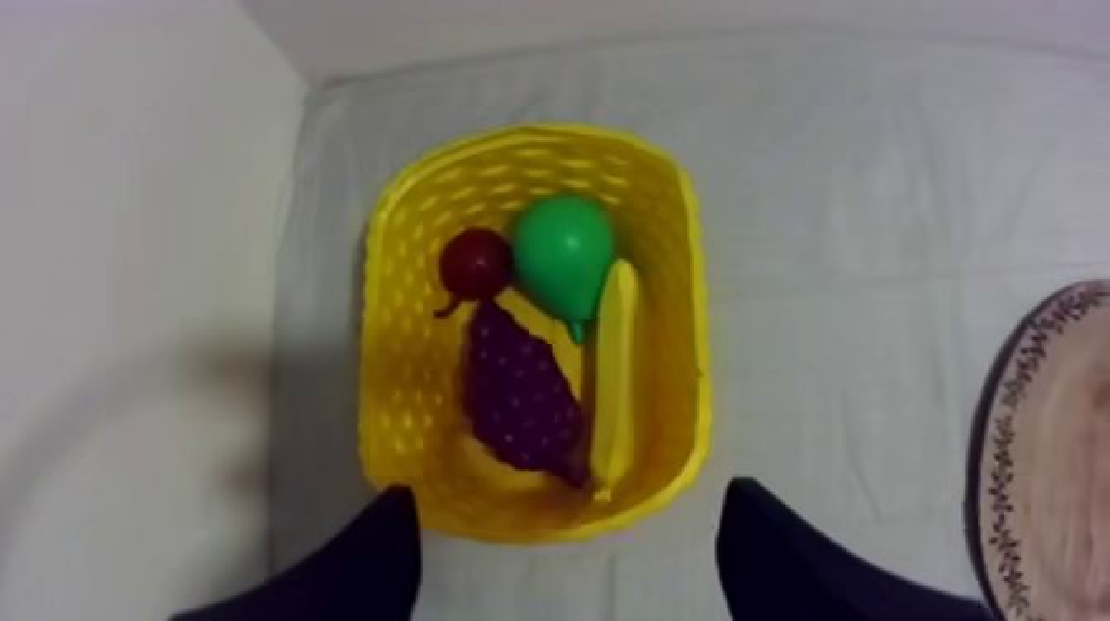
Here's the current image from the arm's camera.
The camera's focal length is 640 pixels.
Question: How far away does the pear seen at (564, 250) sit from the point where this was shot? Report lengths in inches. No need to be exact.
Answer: Approx. 16 in.

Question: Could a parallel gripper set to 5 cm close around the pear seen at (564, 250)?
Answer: No.

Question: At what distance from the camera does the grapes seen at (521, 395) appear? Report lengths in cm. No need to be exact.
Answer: Approx. 39 cm.

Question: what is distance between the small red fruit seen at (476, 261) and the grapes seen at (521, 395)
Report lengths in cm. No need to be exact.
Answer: Approx. 10 cm.

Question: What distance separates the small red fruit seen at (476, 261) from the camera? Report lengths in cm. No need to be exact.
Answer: Approx. 43 cm.

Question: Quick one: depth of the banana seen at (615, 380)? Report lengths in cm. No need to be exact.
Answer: Approx. 38 cm.

